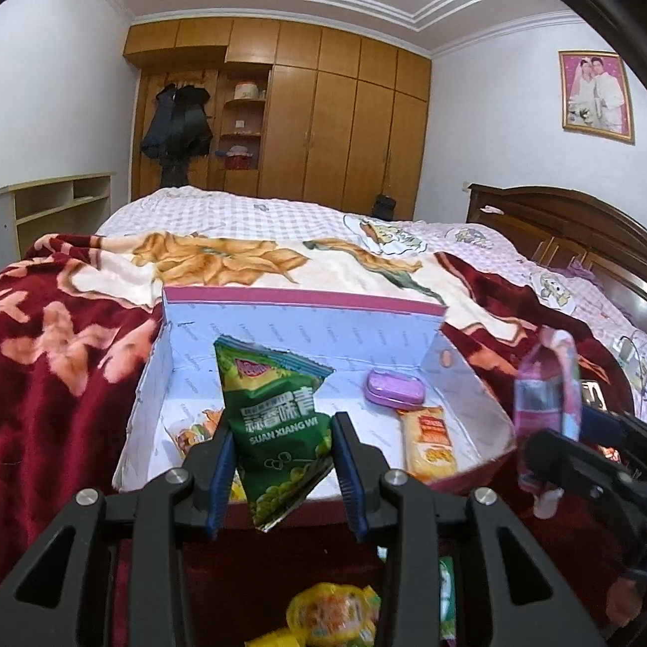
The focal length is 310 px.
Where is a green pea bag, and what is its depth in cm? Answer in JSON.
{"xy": [278, 423], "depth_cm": 10.0}
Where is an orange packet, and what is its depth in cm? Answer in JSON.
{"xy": [430, 438], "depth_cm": 21.1}
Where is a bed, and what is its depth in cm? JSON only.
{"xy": [22, 374], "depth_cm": 22.4}
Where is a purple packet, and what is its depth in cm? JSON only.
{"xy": [393, 389], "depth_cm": 26.2}
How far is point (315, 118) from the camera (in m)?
2.248
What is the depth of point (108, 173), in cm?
161.9
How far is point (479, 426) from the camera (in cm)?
22.7
